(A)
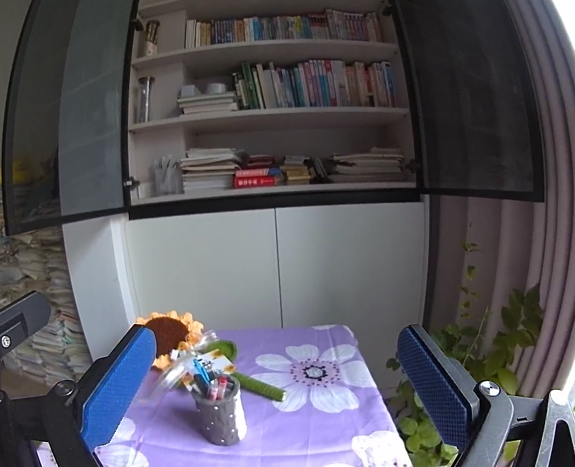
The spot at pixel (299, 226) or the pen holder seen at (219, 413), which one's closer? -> pen holder seen at (219, 413)
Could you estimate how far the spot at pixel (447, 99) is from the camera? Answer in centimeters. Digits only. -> 72.4
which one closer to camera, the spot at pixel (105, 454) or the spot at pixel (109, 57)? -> spot at pixel (105, 454)
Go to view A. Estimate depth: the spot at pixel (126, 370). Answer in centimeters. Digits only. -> 8.2
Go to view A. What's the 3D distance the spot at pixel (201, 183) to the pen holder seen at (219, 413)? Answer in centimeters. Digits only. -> 75.9
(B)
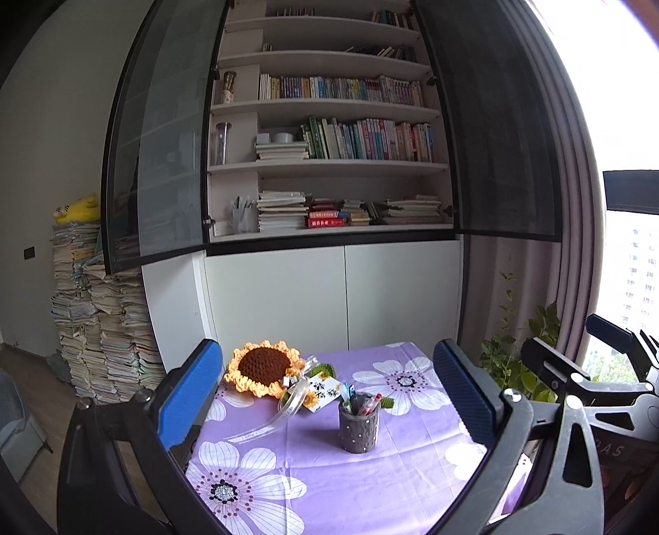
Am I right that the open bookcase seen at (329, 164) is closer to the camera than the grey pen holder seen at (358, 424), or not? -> no
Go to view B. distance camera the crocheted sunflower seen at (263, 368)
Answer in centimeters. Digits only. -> 54.9
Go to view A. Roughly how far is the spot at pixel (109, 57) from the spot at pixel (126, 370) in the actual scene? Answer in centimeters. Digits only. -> 105.0
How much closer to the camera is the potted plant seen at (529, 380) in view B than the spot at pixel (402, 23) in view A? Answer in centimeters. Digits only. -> 26.7
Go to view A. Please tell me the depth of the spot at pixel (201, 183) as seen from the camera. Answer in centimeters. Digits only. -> 93.8
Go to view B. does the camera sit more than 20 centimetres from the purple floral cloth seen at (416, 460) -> yes
